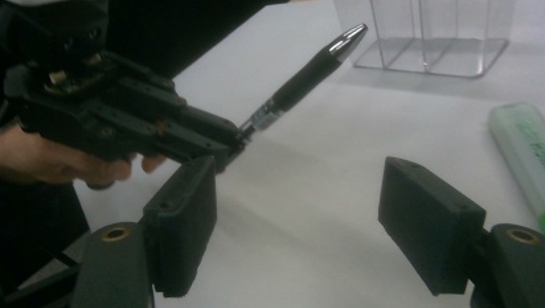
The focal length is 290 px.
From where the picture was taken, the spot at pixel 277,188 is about 23.5 cm away.
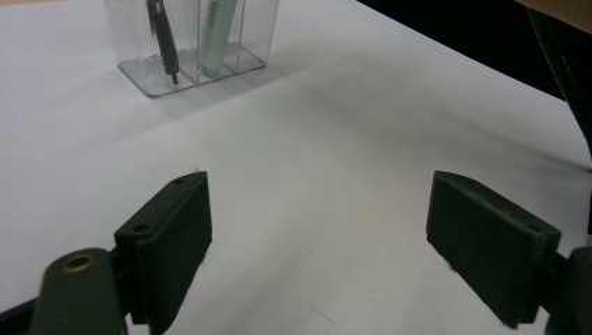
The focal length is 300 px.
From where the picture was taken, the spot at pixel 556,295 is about 6.3 cm away.
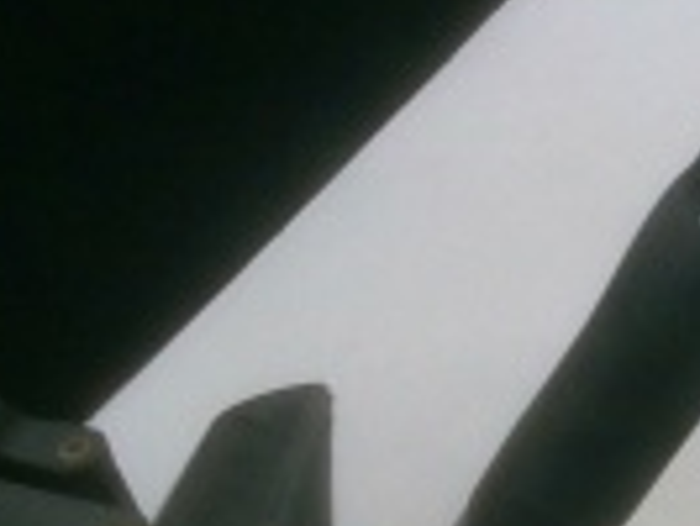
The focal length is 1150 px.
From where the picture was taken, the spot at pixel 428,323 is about 39.7 cm away.
